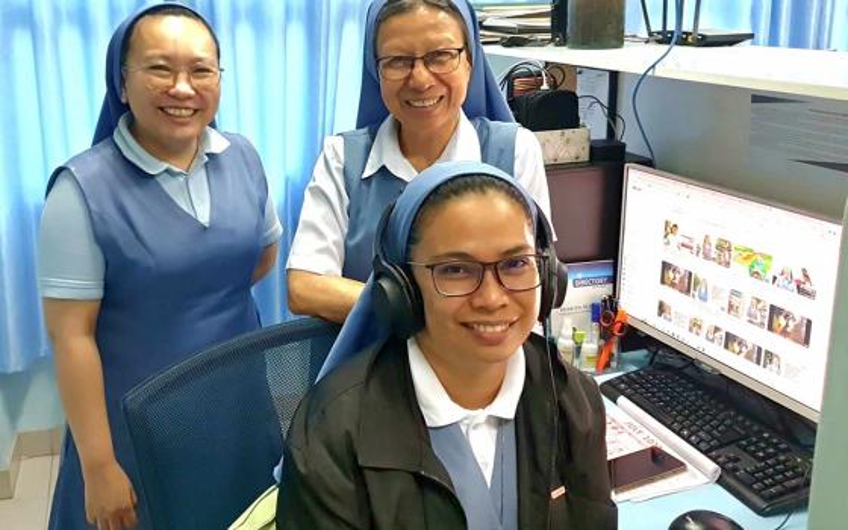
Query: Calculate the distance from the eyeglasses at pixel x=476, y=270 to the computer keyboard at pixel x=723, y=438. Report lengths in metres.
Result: 0.53
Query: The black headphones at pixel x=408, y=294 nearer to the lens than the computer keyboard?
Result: yes
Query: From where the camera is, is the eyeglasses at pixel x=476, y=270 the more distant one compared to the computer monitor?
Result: no
